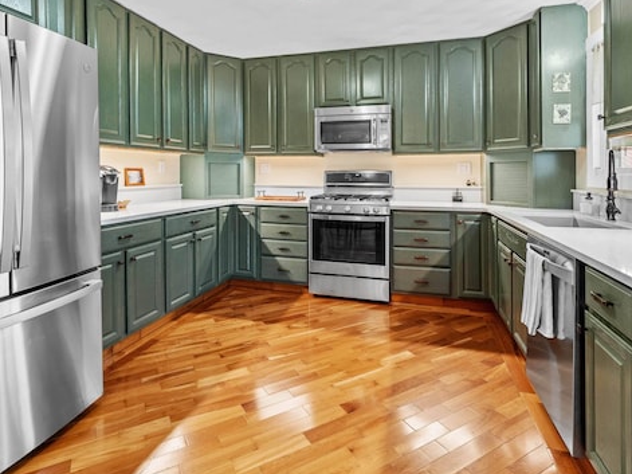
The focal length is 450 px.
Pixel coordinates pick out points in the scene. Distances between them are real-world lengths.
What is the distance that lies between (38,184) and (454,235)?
3113 mm

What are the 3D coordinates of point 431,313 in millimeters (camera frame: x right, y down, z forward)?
(980, 649, 3816)

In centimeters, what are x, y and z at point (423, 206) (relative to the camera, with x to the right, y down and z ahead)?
(95, -27, 394)

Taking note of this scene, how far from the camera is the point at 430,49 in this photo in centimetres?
408

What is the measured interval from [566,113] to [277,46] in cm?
259

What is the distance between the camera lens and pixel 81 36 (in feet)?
9.22

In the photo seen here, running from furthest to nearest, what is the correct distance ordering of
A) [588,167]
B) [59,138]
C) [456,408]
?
[588,167]
[456,408]
[59,138]

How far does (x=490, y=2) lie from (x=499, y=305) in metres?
2.21

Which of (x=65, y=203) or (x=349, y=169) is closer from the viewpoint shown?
(x=65, y=203)

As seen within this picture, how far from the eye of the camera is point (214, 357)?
286cm

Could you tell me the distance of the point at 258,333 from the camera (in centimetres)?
330

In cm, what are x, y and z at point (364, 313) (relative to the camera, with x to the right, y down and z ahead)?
(41, 65, 380)

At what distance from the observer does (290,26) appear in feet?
12.0

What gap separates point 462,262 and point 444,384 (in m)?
1.57

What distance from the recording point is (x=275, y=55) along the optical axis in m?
4.54

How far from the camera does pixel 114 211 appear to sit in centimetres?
308

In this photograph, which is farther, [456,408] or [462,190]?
[462,190]

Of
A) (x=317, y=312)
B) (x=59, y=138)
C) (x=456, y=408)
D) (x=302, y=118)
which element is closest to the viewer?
(x=59, y=138)

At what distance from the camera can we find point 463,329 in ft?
11.2

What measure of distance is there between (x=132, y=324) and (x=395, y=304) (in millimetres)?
2247

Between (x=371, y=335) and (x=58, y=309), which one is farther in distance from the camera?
(x=371, y=335)

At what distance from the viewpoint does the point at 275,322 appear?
3553mm

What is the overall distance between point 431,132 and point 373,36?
1006mm
